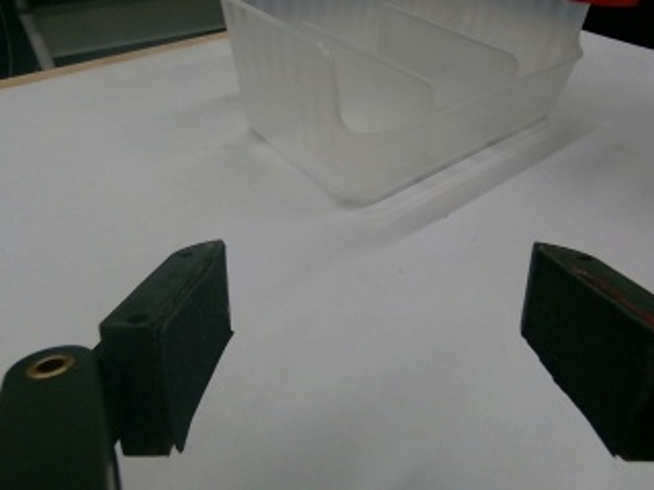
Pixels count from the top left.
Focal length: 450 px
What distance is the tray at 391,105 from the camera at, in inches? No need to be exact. 11in
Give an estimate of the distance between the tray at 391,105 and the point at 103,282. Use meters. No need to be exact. 0.19m
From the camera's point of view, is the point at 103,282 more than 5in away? yes
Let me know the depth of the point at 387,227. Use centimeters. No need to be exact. 25cm
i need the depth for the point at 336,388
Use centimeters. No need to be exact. 18cm
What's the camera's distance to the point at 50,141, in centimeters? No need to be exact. 30cm
